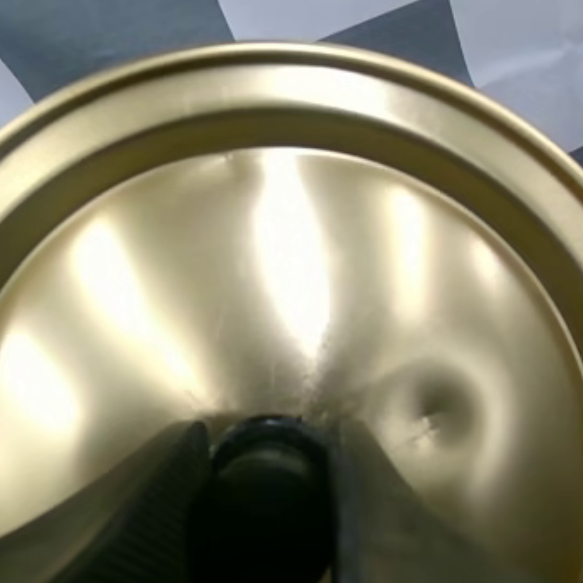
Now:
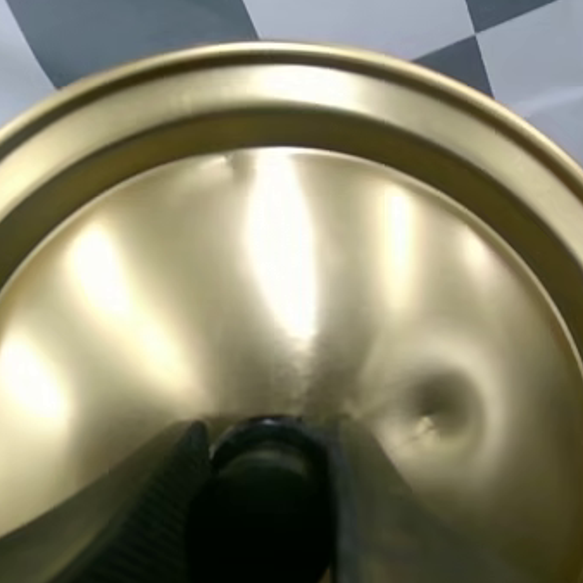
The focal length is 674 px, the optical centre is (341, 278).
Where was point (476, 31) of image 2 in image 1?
out of view
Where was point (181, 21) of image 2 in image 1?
out of view
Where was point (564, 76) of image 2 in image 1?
[539, 38]
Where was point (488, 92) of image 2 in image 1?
[459, 53]
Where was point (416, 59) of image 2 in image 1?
[383, 15]
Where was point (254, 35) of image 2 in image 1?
out of view
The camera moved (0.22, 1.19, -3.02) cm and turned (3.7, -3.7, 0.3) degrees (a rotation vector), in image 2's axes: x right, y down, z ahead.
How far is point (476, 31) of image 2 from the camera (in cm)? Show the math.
Match in image 1: out of view, so can't triangulate
Estimated depth: about 52.3 cm
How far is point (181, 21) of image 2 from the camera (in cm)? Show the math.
Match in image 1: out of view, so can't triangulate
Estimated depth: about 50.1 cm
